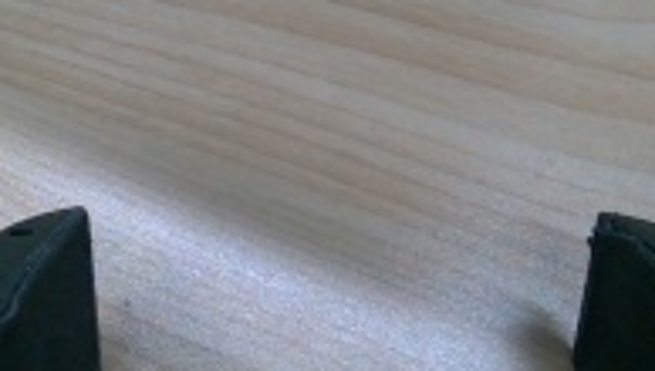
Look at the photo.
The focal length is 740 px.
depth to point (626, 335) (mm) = 85
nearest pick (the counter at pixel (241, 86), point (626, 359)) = point (626, 359)
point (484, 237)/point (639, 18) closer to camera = point (484, 237)
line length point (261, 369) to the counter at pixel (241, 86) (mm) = 52
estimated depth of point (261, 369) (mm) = 103
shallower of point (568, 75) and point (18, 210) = point (18, 210)
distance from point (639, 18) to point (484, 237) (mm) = 58
